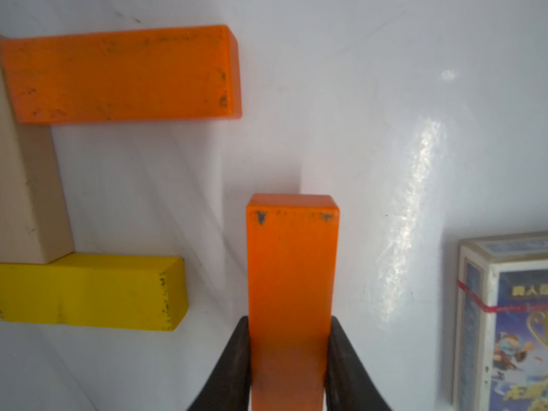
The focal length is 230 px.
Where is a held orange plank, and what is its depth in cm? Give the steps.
Position in the image: (292, 270)
Endpoints: (248, 302), (331, 302)
Size in pixels = 331 - 248 = 83 px
Actual size ~ 2.7 cm
Depth = focal length * actual size / size in pixels = 230 * 2.7 / 83 = 7.5 cm
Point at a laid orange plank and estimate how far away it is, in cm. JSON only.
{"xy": [119, 75], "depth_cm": 8.4}
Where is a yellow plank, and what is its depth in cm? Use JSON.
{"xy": [87, 291], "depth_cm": 10.5}
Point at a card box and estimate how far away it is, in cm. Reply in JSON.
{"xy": [539, 321], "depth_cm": 8.9}
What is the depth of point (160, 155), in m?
0.10
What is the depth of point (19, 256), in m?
0.10
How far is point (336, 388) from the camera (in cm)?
7.1
